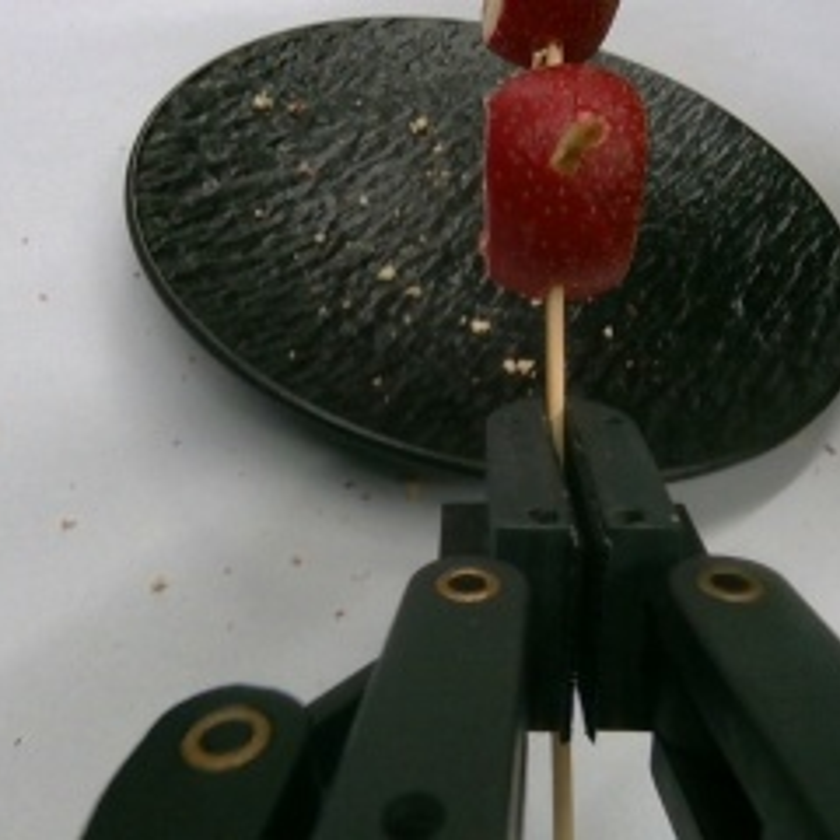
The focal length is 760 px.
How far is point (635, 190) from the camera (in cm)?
9.5
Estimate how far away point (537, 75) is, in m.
0.094
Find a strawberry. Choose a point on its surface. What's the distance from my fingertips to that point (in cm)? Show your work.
Where the fingertips would meet: at (541, 470), depth ≈ 11.4 cm
Strawberry: at (565, 113), depth ≈ 9.1 cm
Ahead = object depth − fingertip depth = 9.1 − 11.4 = -2.3 cm
Right of the fingertips ≈ 0.1 cm
Down from the fingertips ≈ -4.4 cm
Total distance = √(ahead² + right² + down²) = √((-2.3)² + 0.1² + (-4.4)²) = 5.0 cm
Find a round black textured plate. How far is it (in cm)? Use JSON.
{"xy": [302, 180], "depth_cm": 22.4}
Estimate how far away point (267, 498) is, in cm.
16.7
